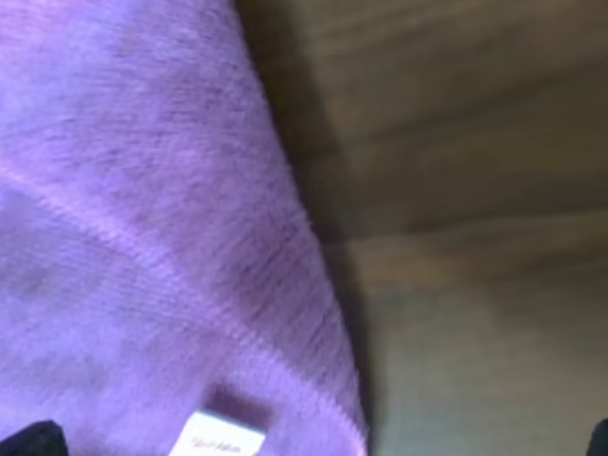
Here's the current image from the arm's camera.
estimated depth of the cloth @ <62, 244> (centimeters) = 17.9
the cloth @ <62, 244> ↔ the spot at <110, 112> distance (centimeters) = 5.2
the spot at <25, 361> z distance from camera (centimeters) = 18.1
the spot at <303, 280> distance from the spot at <25, 361> (centimeters) = 9.7
the spot at <303, 280> depth estimate (centimeters) = 15.0
